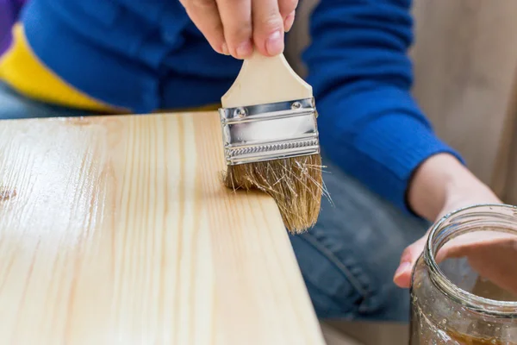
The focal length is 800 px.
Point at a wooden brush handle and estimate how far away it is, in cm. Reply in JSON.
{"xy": [265, 83], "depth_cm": 54.7}
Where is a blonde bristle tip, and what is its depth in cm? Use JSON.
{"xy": [285, 187], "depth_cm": 56.2}
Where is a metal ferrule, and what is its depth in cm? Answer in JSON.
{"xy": [270, 131], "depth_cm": 55.0}
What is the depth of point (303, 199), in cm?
57.0
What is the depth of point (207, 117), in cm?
65.7
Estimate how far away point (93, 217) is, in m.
0.531
